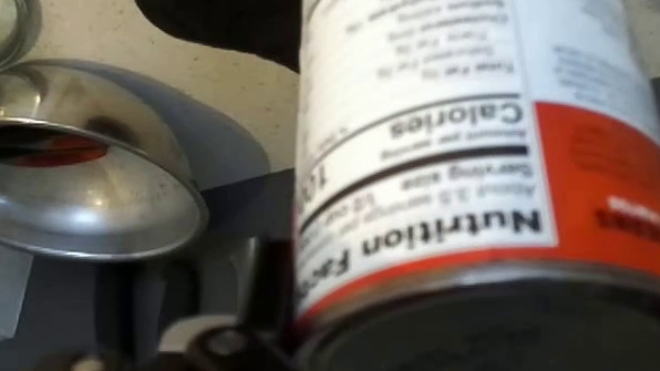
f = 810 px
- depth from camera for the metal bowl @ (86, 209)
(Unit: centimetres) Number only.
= 59.5
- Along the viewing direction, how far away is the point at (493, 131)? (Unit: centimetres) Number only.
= 12.9
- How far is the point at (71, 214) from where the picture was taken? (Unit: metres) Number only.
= 0.596
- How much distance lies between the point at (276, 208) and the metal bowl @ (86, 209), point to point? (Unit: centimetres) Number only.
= 14.0
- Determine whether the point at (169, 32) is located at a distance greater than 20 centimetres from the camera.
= Yes
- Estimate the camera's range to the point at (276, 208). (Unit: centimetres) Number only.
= 62.3
